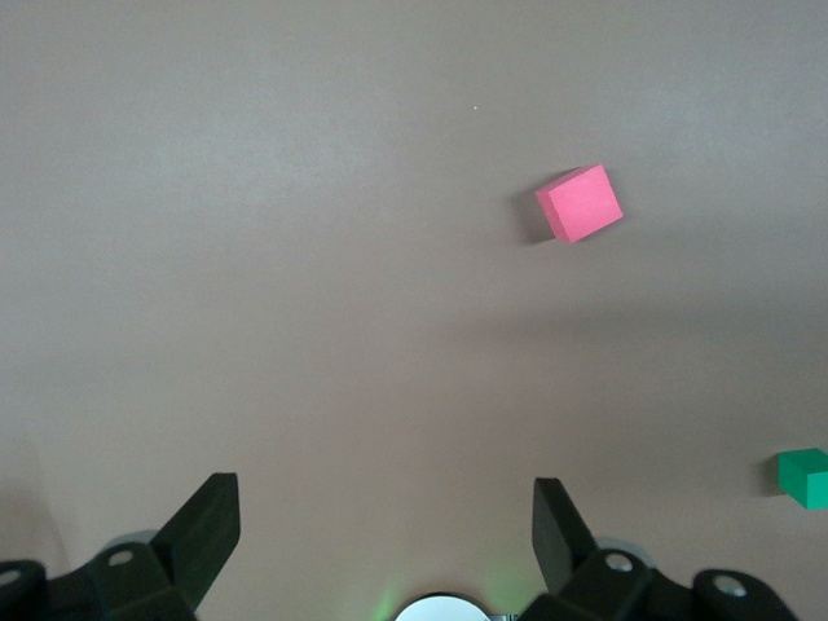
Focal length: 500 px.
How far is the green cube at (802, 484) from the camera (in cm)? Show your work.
Actual size ≈ 6.7 cm
Opposite edges: (802, 450), (802, 505)
Apparent size = 505 - 450 = 55 px
Distance from the camera = focal length * actual size / apparent size = 500 * 6.7 / 55 = 60.9 cm
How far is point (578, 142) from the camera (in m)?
0.550
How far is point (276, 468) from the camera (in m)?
0.651
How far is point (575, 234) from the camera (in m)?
0.515
